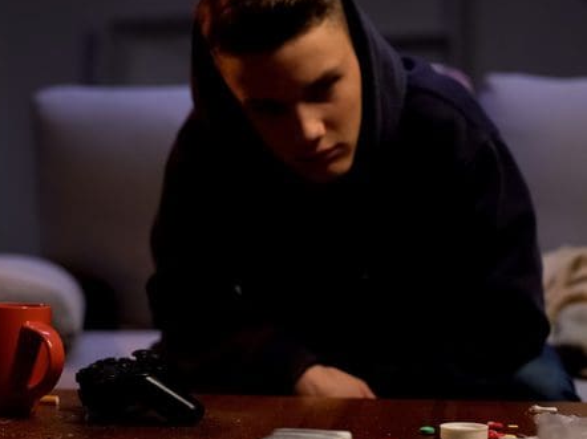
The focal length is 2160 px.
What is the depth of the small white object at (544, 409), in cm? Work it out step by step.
Edge pixels: (528, 410), (556, 407)
Physical size: about 2.6 cm
Size in the image = sqrt((556 - 528)^2 + (410 - 407)^2) = 28 px
Distance = focal length * physical size / size in the image = 2160 * 2.6 / 28 = 200.6 cm
